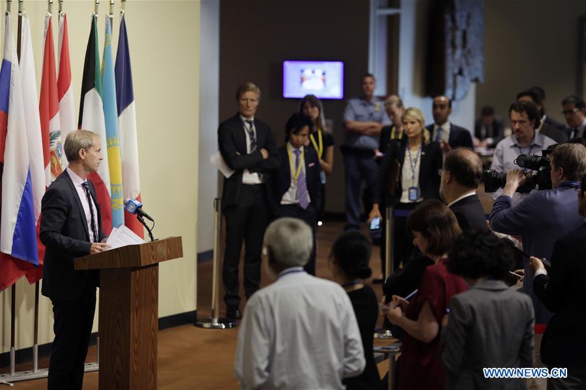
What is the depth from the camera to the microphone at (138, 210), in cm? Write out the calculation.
Opposite edges: (124, 200), (154, 221)
Real span across the view ≈ 17.9 cm
Span in the image = √((154 - 124)² + (221 - 200)²) = 37 px
Focal length ≈ 1530 px
Depth = focal length × real span / span in the image = 1530 × 17.9 / 37 = 740.2 cm
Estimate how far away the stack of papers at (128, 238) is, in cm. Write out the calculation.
Opposite edges: (107, 246), (143, 239)
Real span across the view ≈ 18.0 cm
Span in the image = √((143 - 107)² + (246 - 239)²) = 37 px
Depth = focal length × real span / span in the image = 1530 × 18.0 / 37 = 744.3 cm
